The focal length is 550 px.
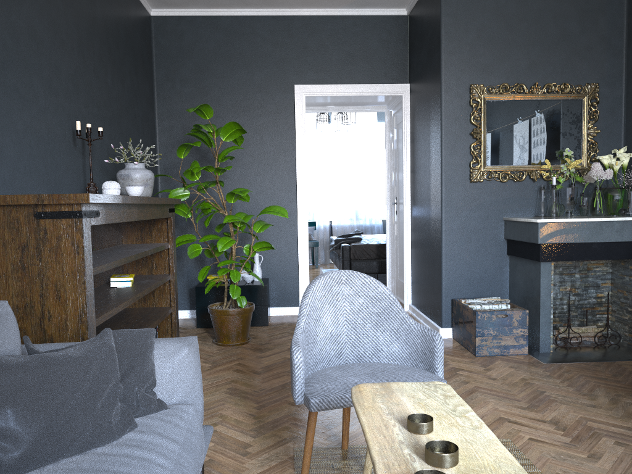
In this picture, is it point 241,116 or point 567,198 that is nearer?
point 567,198

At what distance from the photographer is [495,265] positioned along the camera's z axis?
446 centimetres

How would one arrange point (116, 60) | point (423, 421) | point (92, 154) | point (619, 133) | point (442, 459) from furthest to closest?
point (619, 133)
point (116, 60)
point (92, 154)
point (423, 421)
point (442, 459)

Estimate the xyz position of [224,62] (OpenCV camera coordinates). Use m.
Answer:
(-0.89, -1.78, 5.33)

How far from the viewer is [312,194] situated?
392 inches

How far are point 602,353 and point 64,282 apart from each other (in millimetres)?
3550

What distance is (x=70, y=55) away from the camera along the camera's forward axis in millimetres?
3235

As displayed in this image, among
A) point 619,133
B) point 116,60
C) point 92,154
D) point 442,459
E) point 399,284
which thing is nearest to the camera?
point 442,459

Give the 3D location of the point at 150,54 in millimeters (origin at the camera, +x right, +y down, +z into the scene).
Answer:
(-1574, -1821, 5197)

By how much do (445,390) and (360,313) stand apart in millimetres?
832

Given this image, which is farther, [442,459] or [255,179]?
[255,179]

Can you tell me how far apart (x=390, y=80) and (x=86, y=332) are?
4107 mm

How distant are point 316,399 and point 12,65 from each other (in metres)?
2.06

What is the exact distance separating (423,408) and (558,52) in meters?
3.85

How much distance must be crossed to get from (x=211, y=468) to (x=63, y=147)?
1.97 meters

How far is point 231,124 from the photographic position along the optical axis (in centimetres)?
419

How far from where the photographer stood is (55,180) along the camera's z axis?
2990mm

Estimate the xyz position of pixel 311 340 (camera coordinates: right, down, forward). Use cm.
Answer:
(-2, 40, 229)

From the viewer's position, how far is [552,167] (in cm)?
439

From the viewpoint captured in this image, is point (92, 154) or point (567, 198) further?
point (567, 198)

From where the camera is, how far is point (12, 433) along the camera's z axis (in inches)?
54.3

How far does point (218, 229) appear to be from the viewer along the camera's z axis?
459 cm

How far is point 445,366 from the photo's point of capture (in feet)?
12.1
